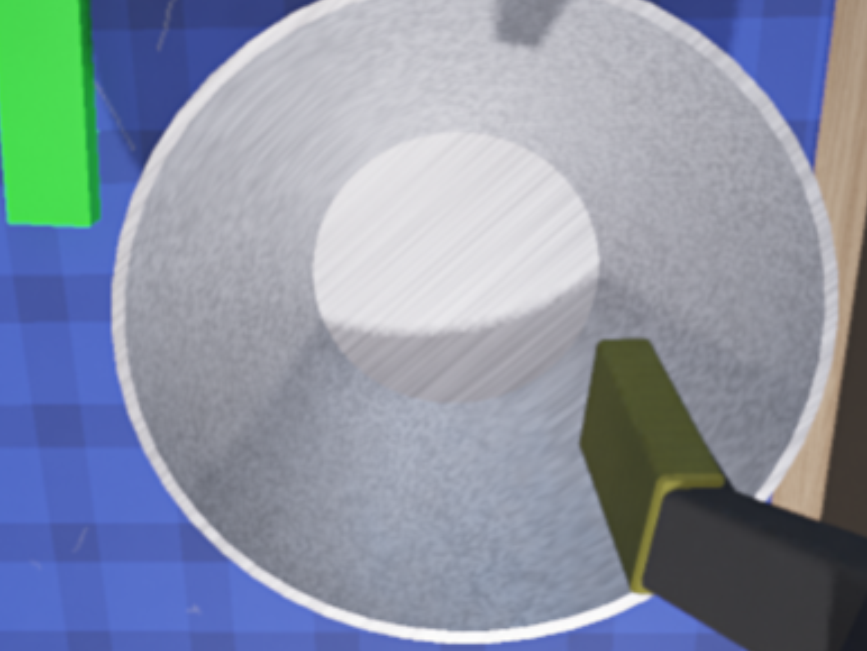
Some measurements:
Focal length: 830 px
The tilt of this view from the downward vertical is 22°.
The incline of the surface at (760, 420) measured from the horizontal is 62°.
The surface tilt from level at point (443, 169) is 0°.
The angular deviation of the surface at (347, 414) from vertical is 42°.
